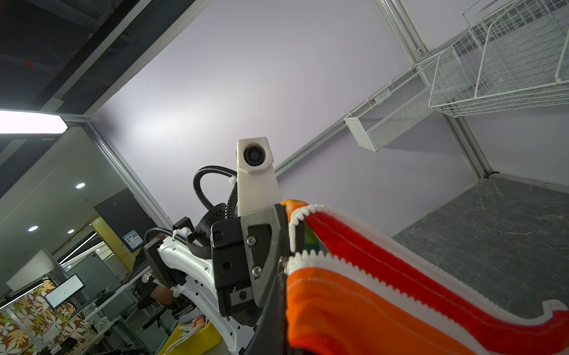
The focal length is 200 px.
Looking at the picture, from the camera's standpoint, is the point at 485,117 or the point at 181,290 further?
the point at 485,117

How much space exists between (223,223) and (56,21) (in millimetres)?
2501

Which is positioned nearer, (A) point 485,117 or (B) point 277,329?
(B) point 277,329

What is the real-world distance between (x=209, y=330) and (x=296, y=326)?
0.890 meters

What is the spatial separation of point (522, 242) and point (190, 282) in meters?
0.698

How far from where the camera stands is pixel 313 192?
70.9cm

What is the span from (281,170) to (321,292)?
615 mm

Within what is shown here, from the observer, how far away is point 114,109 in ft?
2.313

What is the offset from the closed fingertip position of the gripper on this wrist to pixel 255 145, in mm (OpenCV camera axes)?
(-31, -75, 107)

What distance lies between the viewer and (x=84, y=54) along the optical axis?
1717 millimetres

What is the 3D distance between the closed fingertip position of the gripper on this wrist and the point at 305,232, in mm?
24

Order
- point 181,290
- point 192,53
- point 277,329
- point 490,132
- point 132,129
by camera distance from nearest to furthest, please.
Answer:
1. point 277,329
2. point 181,290
3. point 490,132
4. point 192,53
5. point 132,129

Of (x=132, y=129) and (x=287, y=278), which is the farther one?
(x=132, y=129)

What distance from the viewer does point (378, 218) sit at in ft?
2.328

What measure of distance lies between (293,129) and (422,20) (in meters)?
0.448

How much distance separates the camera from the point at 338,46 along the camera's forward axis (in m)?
0.630

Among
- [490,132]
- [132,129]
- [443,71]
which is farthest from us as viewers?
[132,129]

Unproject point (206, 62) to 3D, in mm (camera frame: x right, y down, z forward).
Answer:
(-271, -338, 662)

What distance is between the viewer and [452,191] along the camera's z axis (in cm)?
68.0

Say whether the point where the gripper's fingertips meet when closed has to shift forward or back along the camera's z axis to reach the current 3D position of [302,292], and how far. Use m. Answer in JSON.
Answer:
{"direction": "back", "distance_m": 0.023}

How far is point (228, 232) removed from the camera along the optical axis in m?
0.168

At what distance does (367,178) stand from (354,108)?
0.747 feet

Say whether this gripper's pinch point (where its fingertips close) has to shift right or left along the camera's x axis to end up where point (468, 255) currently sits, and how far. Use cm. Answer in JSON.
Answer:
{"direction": "right", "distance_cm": 41.1}

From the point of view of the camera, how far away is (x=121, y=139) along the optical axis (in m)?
0.719

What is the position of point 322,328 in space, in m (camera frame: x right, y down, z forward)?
(0.011, 0.045, 0.061)

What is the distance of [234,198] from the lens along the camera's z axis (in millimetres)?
220

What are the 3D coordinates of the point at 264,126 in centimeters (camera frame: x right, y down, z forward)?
(-8.0, -14.1, 68.0)
